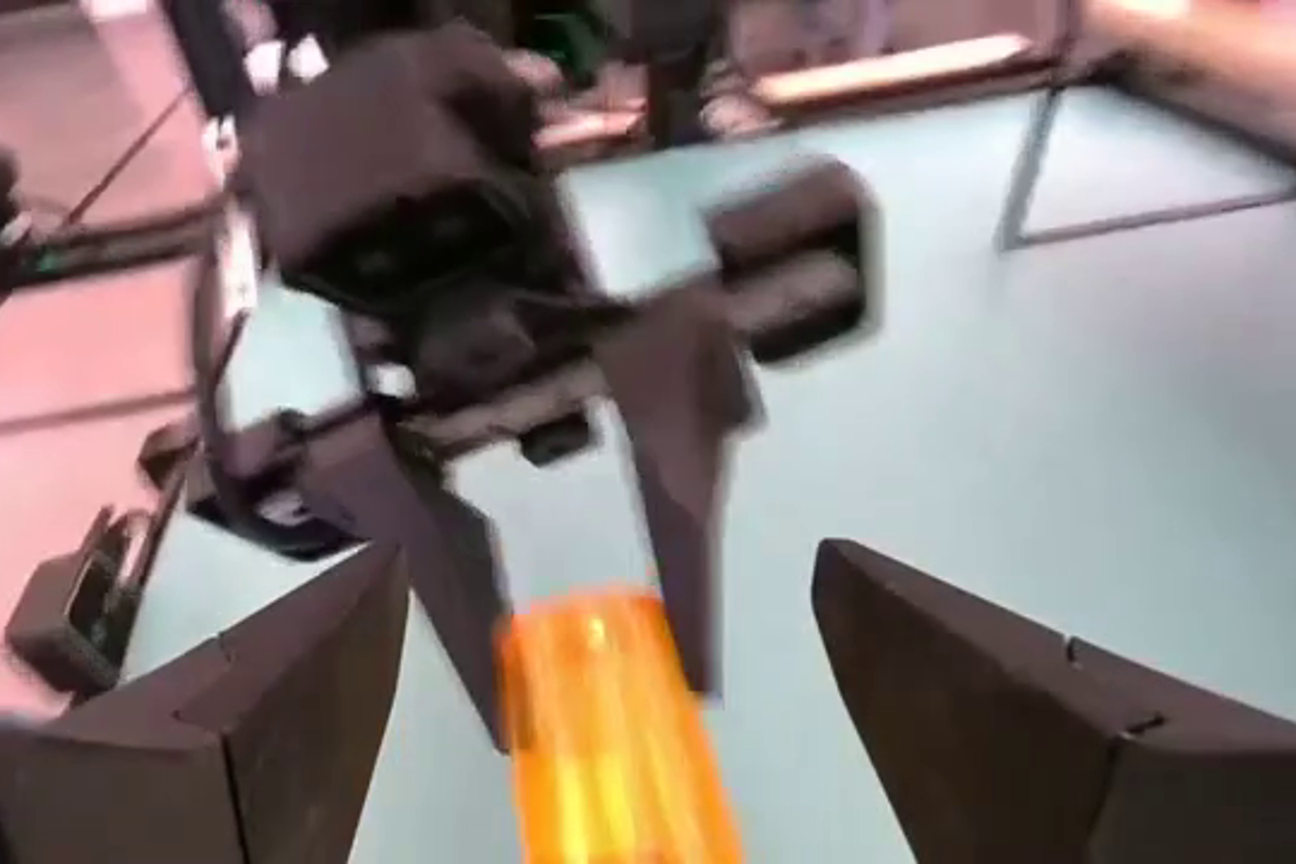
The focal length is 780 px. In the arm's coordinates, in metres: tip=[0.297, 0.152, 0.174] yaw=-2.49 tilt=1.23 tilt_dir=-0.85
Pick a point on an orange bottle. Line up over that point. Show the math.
Orange bottle: at (603, 723)
Going straight down, the gripper lands at: (637, 717)
Error right in the picture ≈ -0.006 m
Error up in the picture ≈ -0.002 m
Picture right, in the arm's axes = (cos(yaw), sin(yaw)) = (cos(-2.49), sin(-2.49)) = (-0.795, -0.606)
Picture up, in the arm's axes = (-sin(yaw), cos(yaw)) = (0.606, -0.795)
Move = error right × picture right + error up × picture up = -0.006 × (-0.795, -0.606) + (-0.002) × (0.606, -0.795) = (0.004, 0.005) m
Goal = tip + move = (0.297, 0.152) + (0.004, 0.005) = (0.301, 0.157) m
Distance to move = √(0.004² + 0.005²) = 0.006 m
Lined up before moving (within 0.02 m)? 0.006 < 0.02, so yes
